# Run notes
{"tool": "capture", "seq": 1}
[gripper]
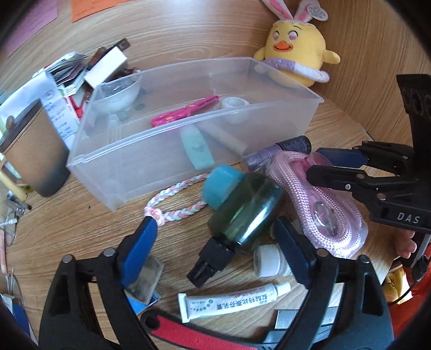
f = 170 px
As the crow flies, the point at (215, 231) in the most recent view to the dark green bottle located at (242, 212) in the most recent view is 22 mm.
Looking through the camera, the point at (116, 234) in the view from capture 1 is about 131 mm away.
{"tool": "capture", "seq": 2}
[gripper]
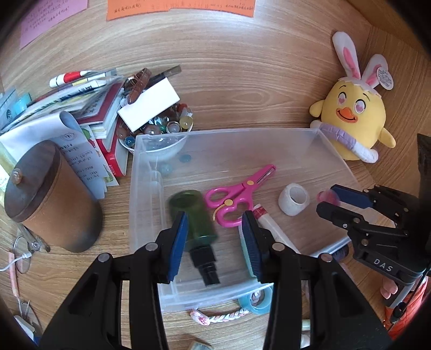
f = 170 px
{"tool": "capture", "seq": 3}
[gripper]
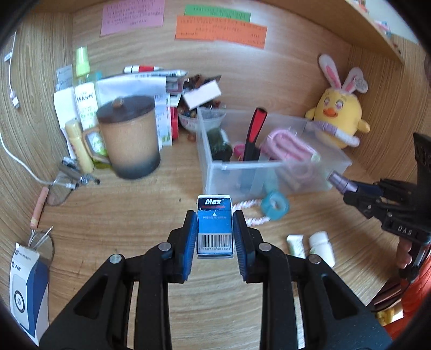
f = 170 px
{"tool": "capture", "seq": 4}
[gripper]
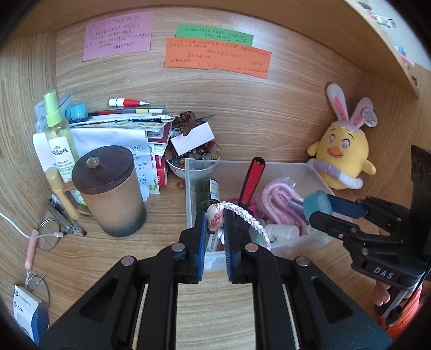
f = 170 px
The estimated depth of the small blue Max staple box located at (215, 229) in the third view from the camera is 112 mm.
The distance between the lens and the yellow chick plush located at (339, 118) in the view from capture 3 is 321 mm.
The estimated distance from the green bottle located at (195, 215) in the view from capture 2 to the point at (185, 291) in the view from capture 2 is 86 mm.
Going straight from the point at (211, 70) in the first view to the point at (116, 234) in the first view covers 259 mm.
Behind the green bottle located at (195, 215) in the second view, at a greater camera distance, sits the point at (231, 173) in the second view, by 95 mm.
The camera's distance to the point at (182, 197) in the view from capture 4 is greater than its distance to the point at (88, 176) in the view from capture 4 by 151 mm.
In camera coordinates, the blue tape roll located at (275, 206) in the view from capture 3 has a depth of 224 mm.
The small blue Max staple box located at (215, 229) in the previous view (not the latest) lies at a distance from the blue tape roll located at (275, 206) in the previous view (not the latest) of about 142 mm.
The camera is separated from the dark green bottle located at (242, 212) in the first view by 104 mm.
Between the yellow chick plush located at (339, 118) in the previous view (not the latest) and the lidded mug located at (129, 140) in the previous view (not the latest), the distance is 463 mm.
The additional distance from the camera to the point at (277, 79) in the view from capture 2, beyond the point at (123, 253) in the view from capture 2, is 104 mm.
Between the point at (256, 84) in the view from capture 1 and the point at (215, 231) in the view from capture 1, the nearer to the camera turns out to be the point at (215, 231) in the view from capture 1.
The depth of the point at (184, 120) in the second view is 215 mm.
